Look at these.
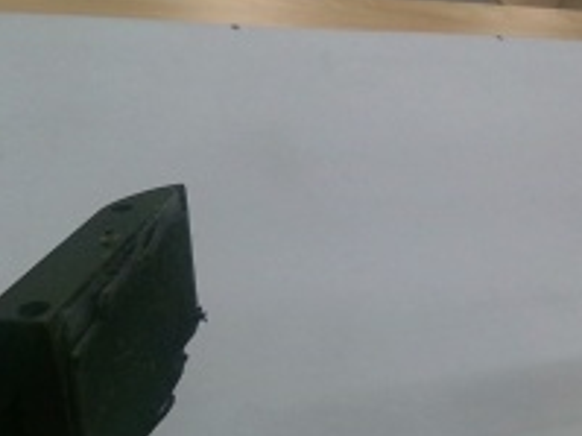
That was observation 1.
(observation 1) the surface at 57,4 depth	0.441m
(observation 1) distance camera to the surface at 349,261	0.278m
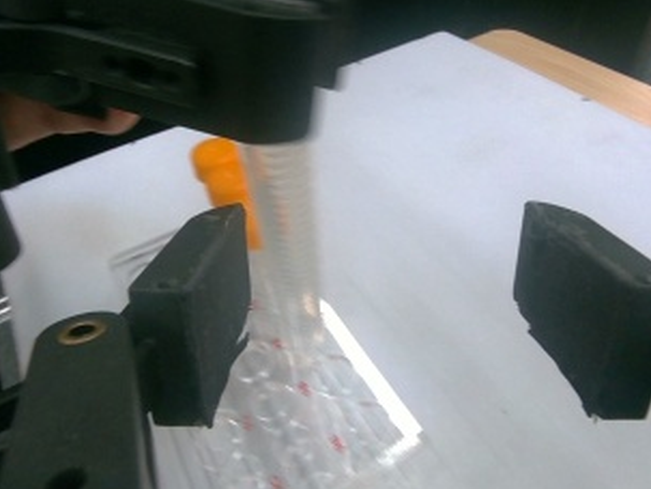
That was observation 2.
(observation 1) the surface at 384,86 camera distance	0.390m
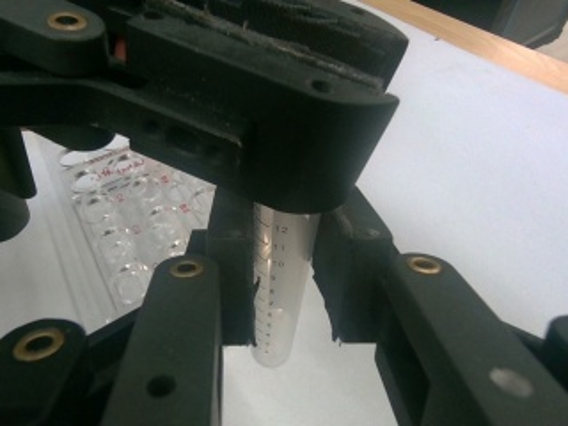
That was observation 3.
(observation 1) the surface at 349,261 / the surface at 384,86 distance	0.154m
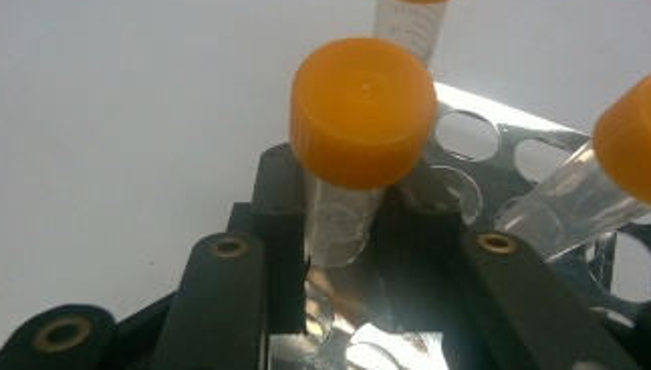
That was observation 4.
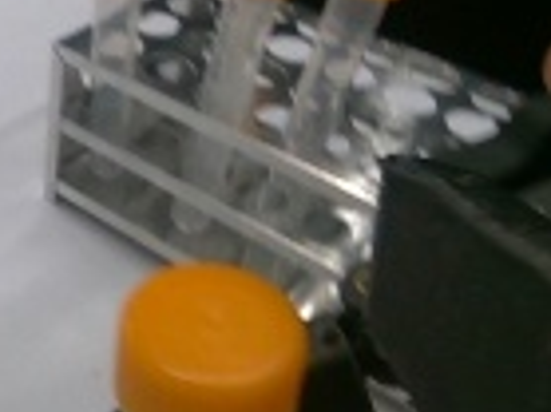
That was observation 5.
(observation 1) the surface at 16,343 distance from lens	0.068m
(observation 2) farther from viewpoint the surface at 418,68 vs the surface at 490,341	The surface at 418,68
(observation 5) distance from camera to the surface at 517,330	0.083m
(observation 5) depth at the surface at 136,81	0.294m
